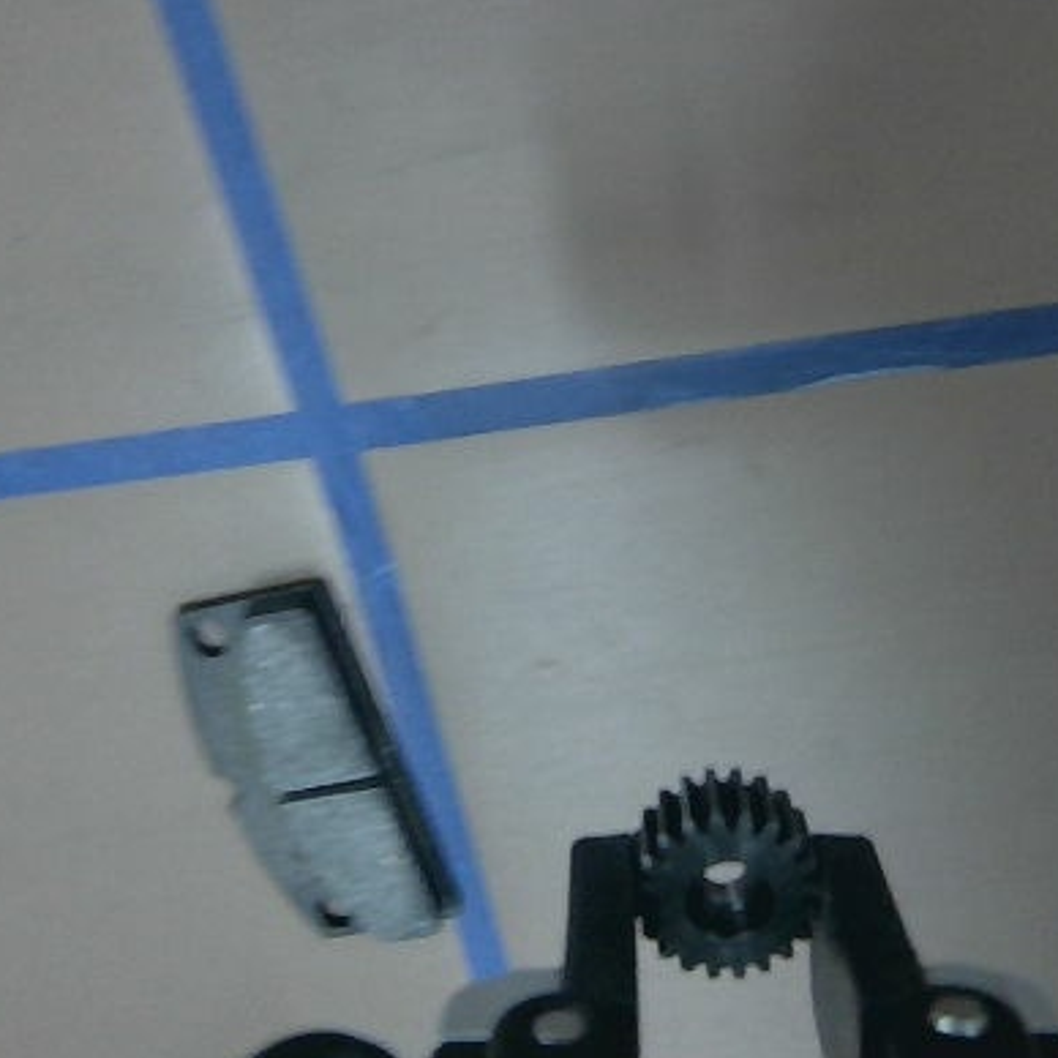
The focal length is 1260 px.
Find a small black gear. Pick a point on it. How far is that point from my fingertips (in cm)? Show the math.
Where the fingertips would meet: pixel (721, 913), depth ≈ 16.0 cm
Small black gear: pixel (729, 857), depth ≈ 14.5 cm
Forward = object depth - fingertip depth = 14.5 - 16.0 = -1.5 cm
Right of the fingertips ≈ 0.0 cm
Down from the fingertips ≈ -1.2 cm
Total distance = √(forward² + right² + down²) = √((-1.5)² + 0.0² + (-1.2)²) = 1.9 cm
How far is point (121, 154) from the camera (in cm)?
23.4
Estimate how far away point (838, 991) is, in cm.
12.3
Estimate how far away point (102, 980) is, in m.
0.31
